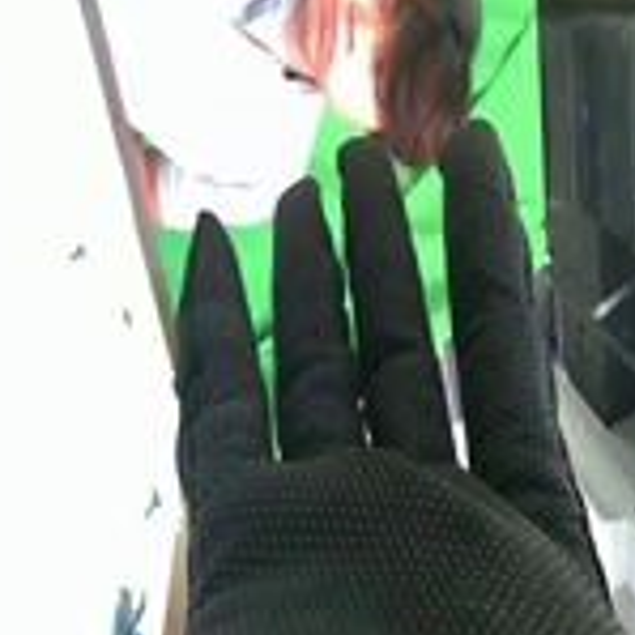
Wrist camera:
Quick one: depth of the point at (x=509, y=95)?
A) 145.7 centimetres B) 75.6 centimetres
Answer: A)
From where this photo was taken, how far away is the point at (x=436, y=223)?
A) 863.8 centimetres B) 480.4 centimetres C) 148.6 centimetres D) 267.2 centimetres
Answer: C)
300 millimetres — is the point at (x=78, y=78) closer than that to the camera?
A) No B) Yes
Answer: A)
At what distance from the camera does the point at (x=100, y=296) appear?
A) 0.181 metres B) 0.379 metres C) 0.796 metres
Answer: B)
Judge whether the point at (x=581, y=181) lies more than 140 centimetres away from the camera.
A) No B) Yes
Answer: B)
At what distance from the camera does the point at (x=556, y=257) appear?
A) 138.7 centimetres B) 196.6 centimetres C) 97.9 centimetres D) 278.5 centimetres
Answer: D)
